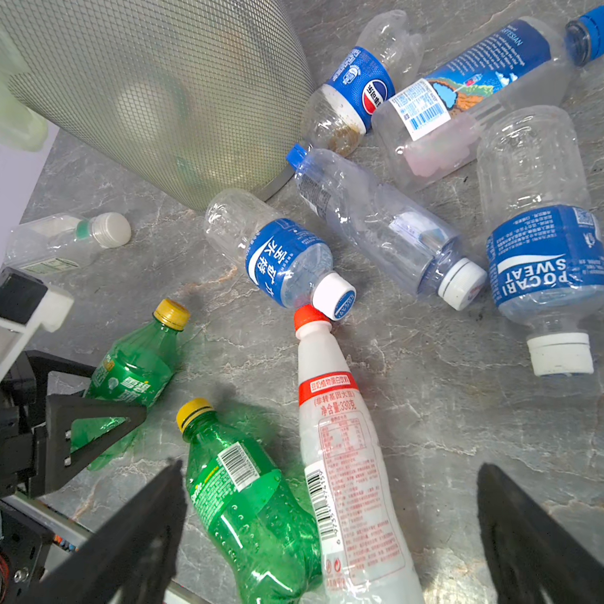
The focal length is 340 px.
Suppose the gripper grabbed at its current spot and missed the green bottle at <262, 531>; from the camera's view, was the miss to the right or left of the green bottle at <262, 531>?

Right

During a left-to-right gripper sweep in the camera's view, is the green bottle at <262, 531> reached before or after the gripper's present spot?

Before

